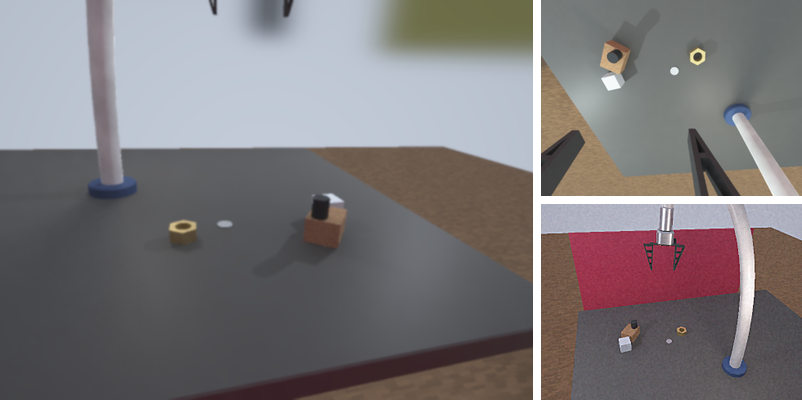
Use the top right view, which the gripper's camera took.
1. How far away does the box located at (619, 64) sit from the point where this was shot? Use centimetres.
33.7 centimetres
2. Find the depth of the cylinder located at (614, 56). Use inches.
11.6 inches
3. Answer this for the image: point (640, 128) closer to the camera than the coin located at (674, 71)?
no
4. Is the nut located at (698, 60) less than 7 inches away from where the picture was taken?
no
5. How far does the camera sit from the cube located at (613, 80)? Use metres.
0.362 metres
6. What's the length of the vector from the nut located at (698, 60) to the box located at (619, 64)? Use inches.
8.3 inches
